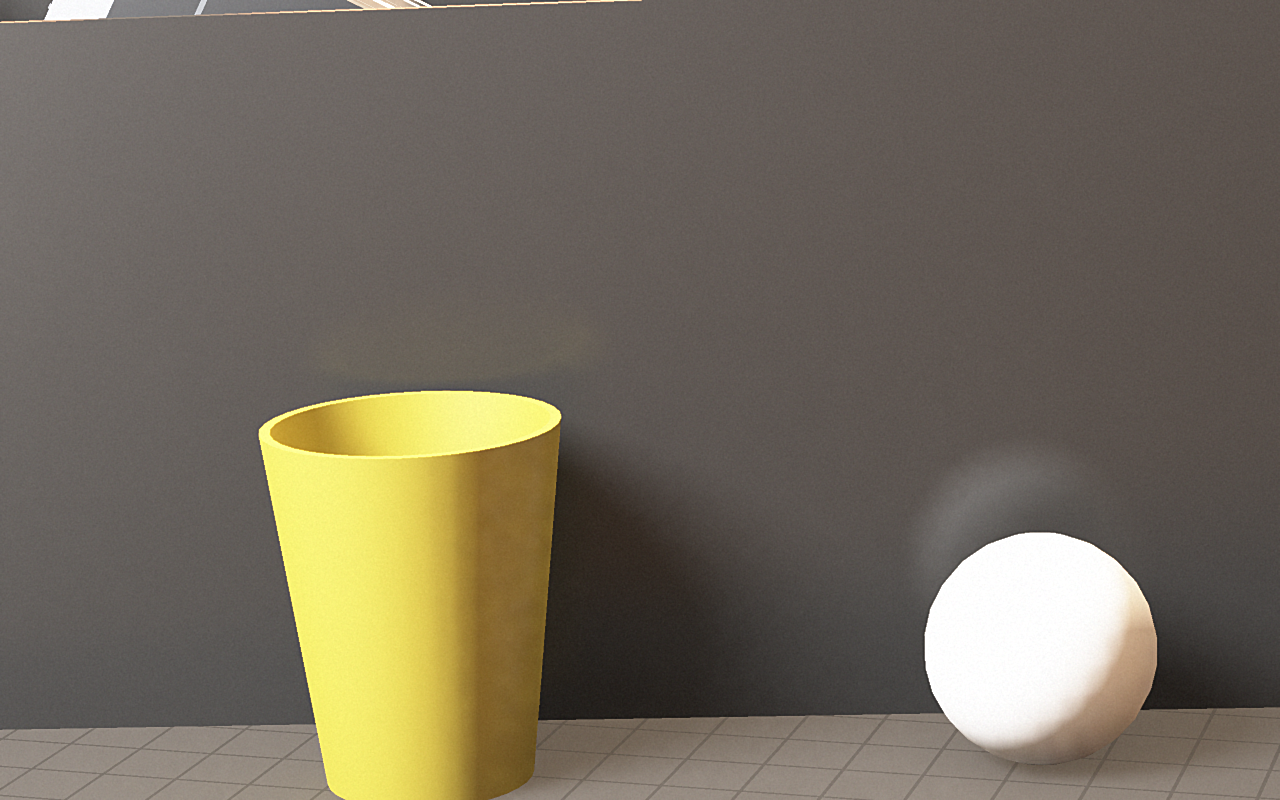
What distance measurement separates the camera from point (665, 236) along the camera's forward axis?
96.9cm

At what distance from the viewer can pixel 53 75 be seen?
97.2 centimetres

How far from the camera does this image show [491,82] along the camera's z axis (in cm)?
96.3

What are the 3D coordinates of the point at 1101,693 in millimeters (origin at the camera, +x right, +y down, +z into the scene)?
(129, 82, 912)

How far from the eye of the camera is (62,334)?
0.989 metres

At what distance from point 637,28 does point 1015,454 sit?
17.0 centimetres

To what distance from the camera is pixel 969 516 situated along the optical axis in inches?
38.58

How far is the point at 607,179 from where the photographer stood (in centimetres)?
96.6

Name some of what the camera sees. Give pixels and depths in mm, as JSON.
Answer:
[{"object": "cup", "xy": [419, 584], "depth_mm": 906}]

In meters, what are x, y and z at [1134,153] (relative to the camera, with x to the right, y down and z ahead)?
(0.145, -0.072, 0.953)

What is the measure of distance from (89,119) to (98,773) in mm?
195

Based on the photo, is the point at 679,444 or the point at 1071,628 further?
the point at 679,444

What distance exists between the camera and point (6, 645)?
39.85 inches

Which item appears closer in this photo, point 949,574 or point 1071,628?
point 1071,628

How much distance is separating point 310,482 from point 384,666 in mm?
56

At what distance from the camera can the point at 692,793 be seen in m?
0.932

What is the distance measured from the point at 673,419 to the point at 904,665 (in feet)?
0.339
